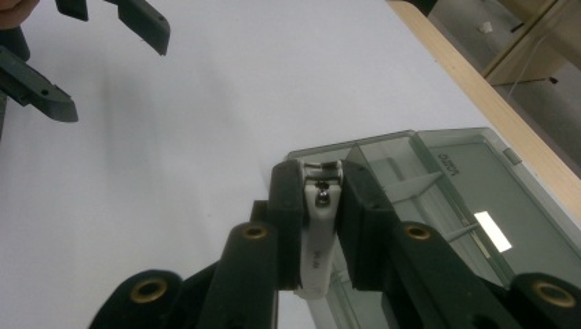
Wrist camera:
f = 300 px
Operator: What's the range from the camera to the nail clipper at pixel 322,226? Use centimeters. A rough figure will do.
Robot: 9
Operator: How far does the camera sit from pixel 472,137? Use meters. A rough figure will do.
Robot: 0.33
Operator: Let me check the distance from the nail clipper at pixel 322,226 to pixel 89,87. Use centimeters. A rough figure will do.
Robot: 29
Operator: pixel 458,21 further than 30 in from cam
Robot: yes
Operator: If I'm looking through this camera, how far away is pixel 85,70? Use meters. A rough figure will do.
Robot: 0.29
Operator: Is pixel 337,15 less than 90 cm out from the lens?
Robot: yes
